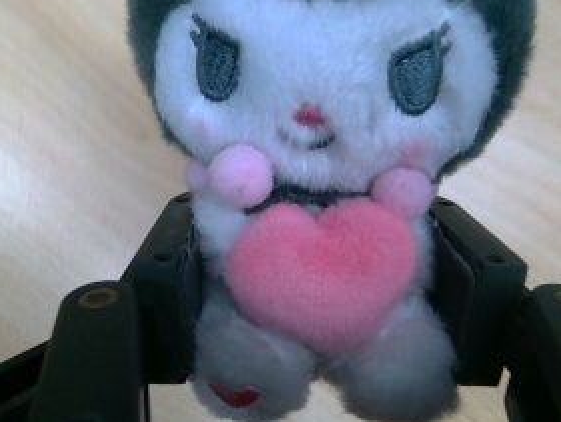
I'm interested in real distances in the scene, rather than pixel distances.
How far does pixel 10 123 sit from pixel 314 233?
17.8cm

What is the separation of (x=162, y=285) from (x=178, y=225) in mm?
17

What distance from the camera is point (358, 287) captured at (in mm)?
71

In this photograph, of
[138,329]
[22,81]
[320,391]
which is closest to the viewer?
[138,329]

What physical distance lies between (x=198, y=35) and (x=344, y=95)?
2.4 cm

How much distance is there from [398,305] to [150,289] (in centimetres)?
4.4

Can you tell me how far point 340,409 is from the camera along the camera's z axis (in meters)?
0.220

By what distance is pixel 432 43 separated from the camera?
0.062 meters

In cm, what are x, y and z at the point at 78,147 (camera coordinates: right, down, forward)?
(-9.2, -2.9, 19.6)

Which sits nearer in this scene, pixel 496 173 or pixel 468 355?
pixel 468 355

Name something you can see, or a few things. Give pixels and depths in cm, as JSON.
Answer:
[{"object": "small plush toy", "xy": [320, 199], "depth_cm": 7.7}]

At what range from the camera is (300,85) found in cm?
6.4

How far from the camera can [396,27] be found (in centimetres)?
6.1

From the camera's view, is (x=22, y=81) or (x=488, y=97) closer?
(x=488, y=97)

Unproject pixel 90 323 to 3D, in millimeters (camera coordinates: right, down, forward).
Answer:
(-28, 16, 62)

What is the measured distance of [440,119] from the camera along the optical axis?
0.067 m

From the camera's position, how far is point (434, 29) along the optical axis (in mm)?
62

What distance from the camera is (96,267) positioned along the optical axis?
20.0 centimetres
